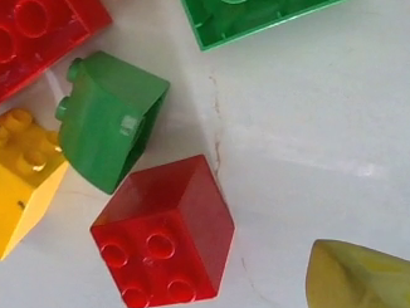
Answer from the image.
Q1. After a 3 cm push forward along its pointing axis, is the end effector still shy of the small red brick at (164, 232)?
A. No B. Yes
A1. B

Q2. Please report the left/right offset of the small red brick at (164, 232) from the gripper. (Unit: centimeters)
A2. 0.5 cm to the right

